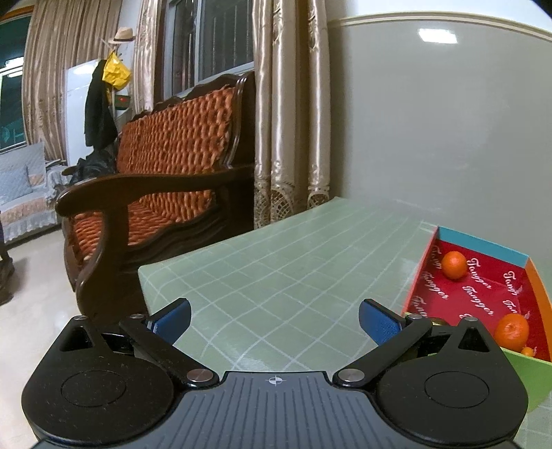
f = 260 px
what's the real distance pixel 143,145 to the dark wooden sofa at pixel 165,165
~412 millimeters
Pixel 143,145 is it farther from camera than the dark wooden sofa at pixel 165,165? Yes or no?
yes
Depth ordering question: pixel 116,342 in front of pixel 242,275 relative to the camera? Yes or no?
yes
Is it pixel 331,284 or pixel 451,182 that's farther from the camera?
pixel 451,182
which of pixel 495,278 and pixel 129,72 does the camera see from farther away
pixel 129,72
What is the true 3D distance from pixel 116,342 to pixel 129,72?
~2362 millimeters
